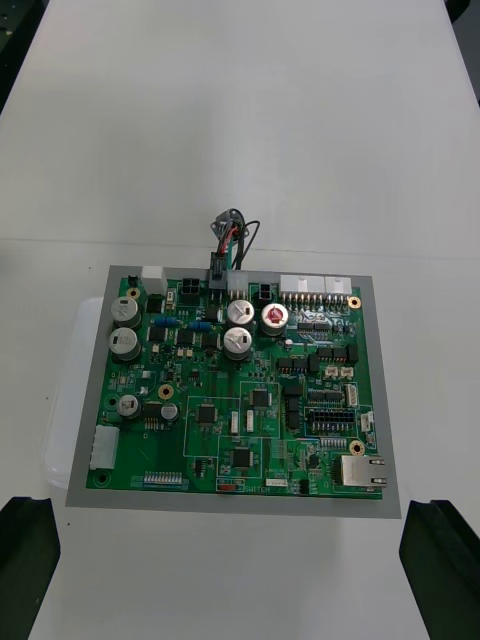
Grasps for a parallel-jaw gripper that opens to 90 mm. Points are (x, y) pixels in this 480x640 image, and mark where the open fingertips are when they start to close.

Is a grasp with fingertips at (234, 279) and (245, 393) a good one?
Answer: Yes

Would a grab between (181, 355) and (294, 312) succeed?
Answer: No

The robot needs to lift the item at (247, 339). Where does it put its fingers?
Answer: [[233, 383], [242, 287]]

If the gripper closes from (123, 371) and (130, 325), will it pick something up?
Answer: No

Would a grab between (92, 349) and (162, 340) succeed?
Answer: Yes

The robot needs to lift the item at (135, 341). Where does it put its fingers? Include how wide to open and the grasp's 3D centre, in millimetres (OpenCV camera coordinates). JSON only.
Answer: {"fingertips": [[89, 355], [165, 338]], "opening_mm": 51, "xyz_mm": [-70, 17, 257]}

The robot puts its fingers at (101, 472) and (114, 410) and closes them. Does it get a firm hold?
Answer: No

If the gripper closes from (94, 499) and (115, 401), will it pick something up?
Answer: No

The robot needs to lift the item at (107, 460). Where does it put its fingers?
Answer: [[57, 439], [156, 450]]

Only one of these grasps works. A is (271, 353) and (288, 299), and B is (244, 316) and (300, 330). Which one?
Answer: A

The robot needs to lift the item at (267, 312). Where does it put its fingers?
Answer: [[271, 298], [273, 350]]

